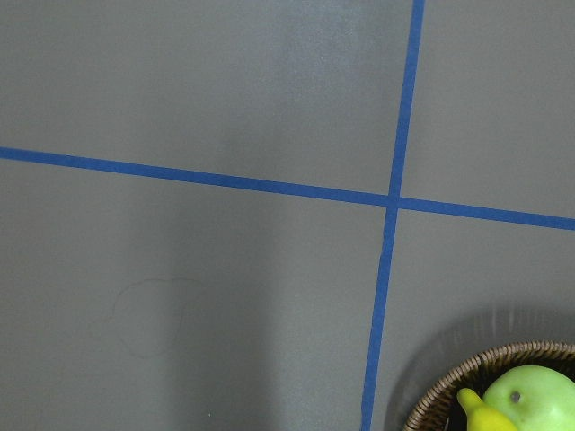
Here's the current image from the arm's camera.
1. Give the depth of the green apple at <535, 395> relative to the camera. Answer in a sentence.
The green apple at <535, 395> sits about 294 millimetres away.
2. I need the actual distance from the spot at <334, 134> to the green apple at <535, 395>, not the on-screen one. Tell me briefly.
Around 250 millimetres, point to point.
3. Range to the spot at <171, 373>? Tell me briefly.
361 millimetres or so.
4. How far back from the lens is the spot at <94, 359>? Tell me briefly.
Approximately 363 millimetres.
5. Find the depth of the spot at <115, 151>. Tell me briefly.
Approximately 365 millimetres.
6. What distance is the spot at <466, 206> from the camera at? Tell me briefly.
356 millimetres.
